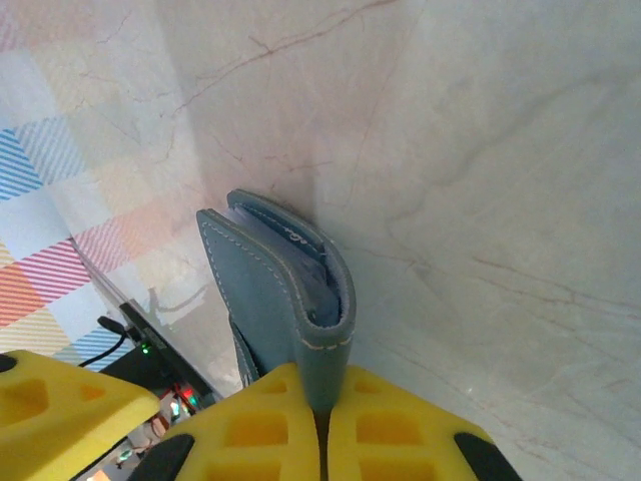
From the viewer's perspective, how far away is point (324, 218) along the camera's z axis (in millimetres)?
106

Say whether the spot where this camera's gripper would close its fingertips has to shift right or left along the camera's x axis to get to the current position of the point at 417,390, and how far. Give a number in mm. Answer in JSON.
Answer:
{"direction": "right", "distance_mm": 28}

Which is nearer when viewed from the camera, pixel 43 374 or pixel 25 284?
pixel 43 374

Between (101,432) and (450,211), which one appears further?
(101,432)

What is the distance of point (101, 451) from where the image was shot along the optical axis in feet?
0.378

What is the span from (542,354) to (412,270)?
0.100 ft

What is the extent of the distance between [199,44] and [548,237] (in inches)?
3.89

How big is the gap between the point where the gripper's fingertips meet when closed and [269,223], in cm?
4.9

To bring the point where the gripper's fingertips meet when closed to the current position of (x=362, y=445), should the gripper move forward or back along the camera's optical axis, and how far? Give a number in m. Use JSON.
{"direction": "back", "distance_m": 0.033}

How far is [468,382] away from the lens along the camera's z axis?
3.75 inches

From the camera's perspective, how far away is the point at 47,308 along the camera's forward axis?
2.034 feet

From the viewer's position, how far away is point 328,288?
8.4cm

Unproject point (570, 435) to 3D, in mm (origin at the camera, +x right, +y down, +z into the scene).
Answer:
(52, 40, 80)

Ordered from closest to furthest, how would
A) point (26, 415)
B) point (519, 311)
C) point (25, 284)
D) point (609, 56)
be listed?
point (609, 56)
point (519, 311)
point (26, 415)
point (25, 284)

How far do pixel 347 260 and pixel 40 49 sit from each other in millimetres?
232

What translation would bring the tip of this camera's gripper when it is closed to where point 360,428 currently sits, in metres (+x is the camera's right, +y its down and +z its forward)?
(0.006, -0.002, -0.024)

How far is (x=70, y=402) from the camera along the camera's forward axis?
0.335ft

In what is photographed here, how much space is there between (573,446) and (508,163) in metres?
0.062

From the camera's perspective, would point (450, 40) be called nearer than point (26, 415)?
Yes

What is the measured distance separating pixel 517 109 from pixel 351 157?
0.037m

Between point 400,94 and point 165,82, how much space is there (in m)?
0.095

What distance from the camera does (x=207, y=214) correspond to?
10.7cm

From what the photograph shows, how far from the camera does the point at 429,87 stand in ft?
0.217

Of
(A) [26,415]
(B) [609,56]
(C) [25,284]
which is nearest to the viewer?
(B) [609,56]

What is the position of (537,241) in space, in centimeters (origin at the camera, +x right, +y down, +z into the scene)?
(3.7, 0.0, 6.5)

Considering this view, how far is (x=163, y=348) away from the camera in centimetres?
40.5

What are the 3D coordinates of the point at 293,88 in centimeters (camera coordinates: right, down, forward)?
(-0.5, -3.5, 9.0)
